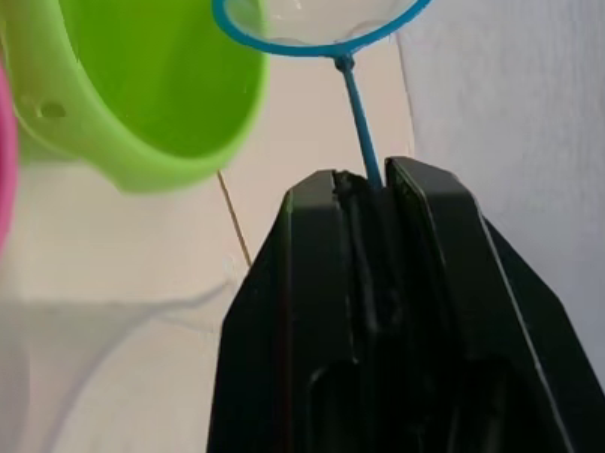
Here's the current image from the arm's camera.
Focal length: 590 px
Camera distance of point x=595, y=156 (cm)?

61.4 centimeters

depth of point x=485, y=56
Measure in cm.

60.2 centimeters

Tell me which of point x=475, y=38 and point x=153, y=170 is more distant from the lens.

Point x=475, y=38

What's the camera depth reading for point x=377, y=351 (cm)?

6.5 centimeters

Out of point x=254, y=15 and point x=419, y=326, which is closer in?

Point x=419, y=326

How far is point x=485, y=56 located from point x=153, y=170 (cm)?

51.8 centimeters

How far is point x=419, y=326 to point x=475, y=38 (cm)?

58.9 centimeters

